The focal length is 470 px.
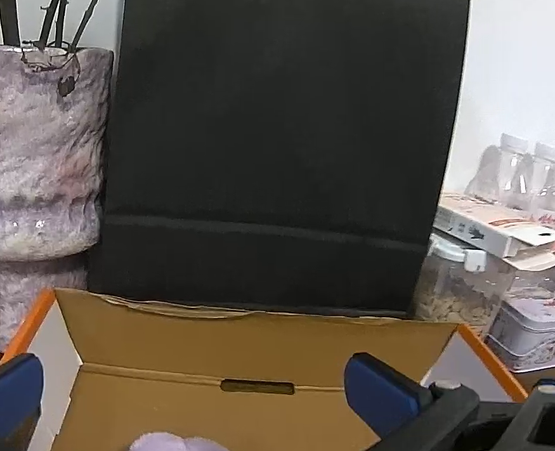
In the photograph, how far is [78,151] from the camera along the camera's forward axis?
0.945 feet

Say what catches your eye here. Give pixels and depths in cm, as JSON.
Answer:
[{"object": "black bag", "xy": [280, 136], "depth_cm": 31.9}, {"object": "jar", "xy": [458, 294], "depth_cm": 40.0}, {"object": "tin", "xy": [528, 335], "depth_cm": 42.2}, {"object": "open cardboard box", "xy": [261, 332], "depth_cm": 33.6}]

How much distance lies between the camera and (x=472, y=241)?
0.386m

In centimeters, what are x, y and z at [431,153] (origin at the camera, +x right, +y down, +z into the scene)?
(11.7, -5.4, 34.0)

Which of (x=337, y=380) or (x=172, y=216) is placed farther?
(x=337, y=380)

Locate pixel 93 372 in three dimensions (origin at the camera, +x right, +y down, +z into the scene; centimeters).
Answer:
(-13.6, 11.1, 32.3)

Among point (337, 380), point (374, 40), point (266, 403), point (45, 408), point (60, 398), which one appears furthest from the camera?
point (337, 380)

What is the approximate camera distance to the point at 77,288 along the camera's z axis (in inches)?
12.72

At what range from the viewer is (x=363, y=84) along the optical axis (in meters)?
0.318

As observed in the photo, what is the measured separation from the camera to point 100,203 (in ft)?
1.025

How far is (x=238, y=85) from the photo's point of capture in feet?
0.995

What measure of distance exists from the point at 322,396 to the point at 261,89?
0.234 m

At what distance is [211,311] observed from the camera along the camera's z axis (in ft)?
1.072

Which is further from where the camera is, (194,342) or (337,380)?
(337,380)

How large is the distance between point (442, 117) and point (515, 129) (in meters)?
0.227

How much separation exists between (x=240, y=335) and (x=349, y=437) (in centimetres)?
11.2

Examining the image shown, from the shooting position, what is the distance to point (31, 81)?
0.251 meters

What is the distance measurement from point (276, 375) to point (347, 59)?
0.780 feet
